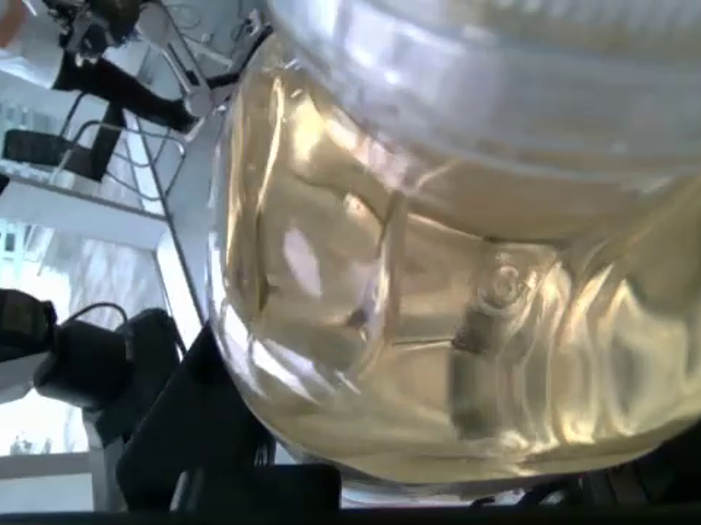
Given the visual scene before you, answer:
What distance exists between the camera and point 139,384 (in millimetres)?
490

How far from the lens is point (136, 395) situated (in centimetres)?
48.5

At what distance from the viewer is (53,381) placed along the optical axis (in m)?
0.446

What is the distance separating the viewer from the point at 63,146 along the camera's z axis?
224.9cm

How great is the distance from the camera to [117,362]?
0.485 m
